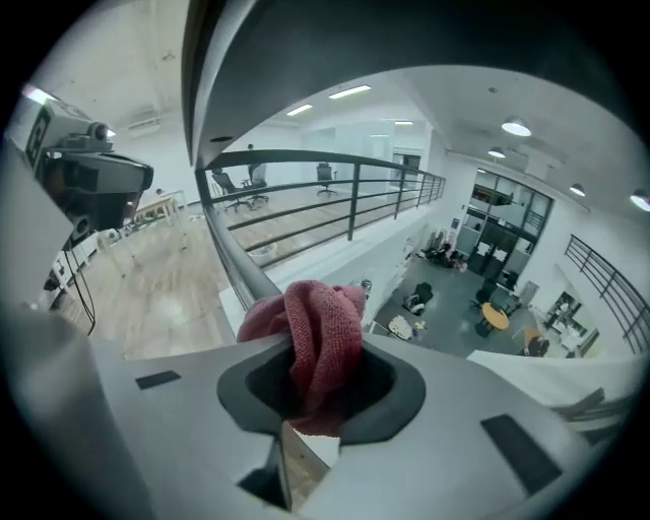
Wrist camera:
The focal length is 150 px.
1. How far does the camera sit from the spot at pixel (398, 219) (meters)? Just the number.
2.57
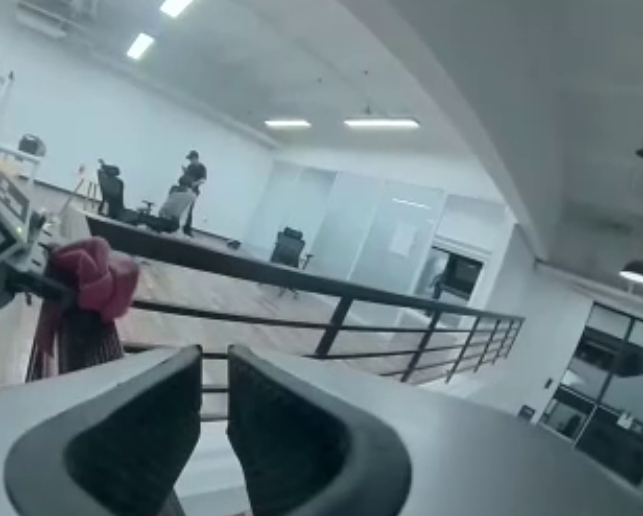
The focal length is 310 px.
2. How far does the camera sit from the spot at pixel (341, 318) (meters)? Just the number.
1.71
